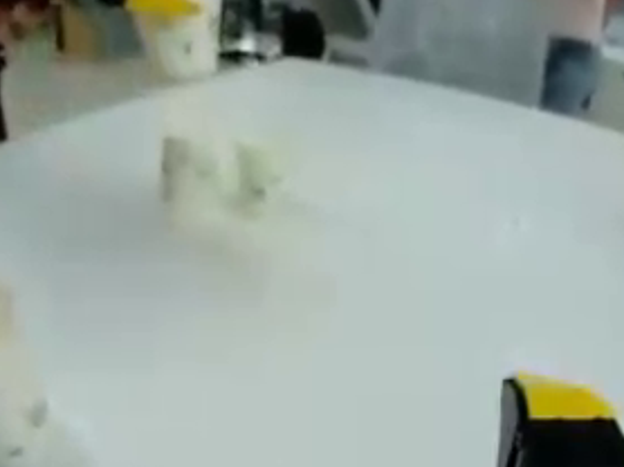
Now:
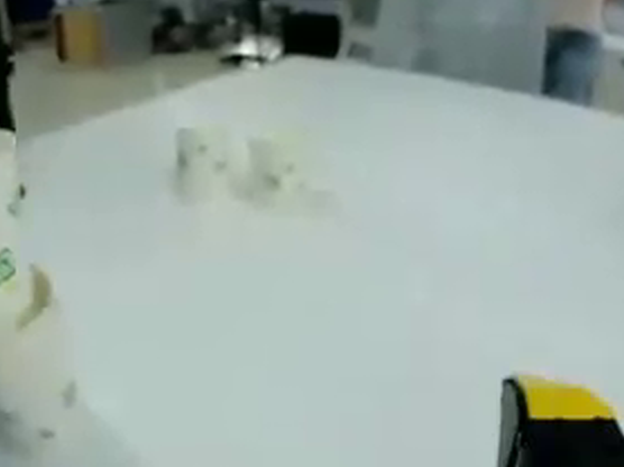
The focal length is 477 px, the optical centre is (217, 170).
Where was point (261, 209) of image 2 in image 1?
[247, 219]
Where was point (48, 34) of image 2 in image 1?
[47, 24]
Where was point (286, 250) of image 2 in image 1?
[268, 264]
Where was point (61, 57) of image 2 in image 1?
[60, 47]
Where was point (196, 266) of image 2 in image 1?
[176, 278]
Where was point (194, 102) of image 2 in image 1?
[181, 107]
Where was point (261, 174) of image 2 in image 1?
[248, 183]
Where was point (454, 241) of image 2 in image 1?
[442, 261]
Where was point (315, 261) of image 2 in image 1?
[297, 277]
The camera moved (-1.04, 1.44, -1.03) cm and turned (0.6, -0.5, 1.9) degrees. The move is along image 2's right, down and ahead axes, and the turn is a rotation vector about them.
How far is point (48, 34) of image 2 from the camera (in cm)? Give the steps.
Same point in image 1: (47, 24)
Lens distortion: too large to triangulate
Depth by eye ≈ 587.8 cm
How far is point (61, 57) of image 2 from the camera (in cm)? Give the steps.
Same point in image 1: (60, 47)
Lens distortion: too large to triangulate
Depth by eye ≈ 567.9 cm
